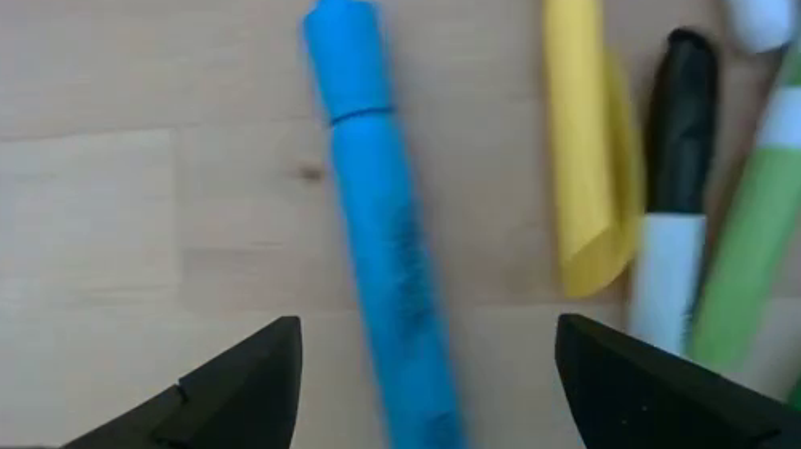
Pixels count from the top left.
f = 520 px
direction to move the light green marker at (797,127) to reach the blue marker at (406,331), left or right: left
Vertical direction of the blue marker at (406,331) from the light green marker at (797,127) in the frame: down
